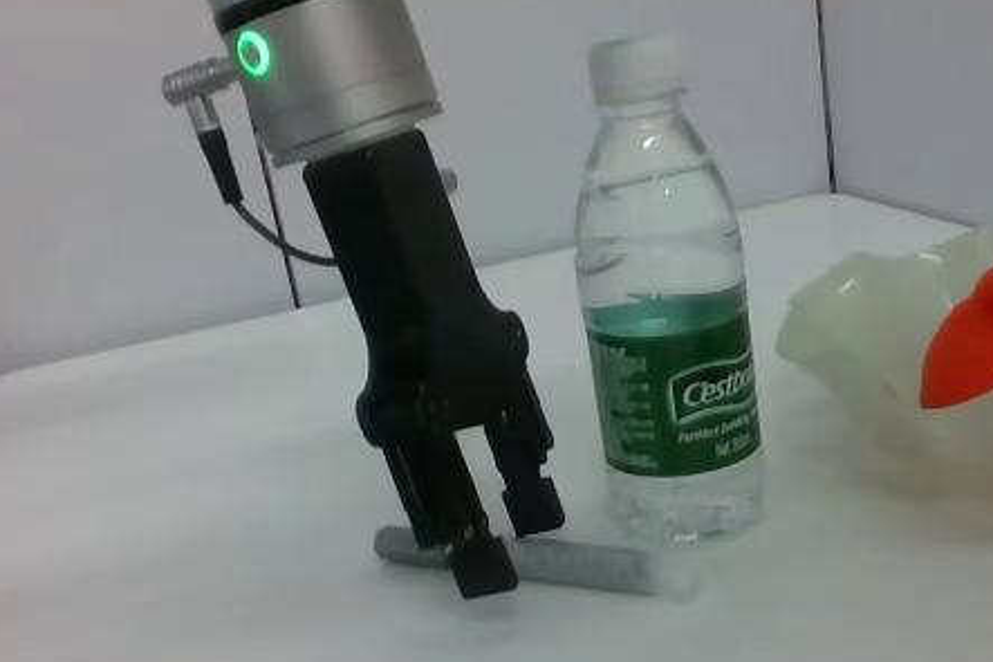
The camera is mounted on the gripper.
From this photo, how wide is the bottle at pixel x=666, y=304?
approximately 0.058m
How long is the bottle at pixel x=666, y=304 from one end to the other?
approximately 0.176m
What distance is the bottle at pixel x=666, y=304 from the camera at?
approximately 0.464m
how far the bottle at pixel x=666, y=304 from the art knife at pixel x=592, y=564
approximately 0.093m
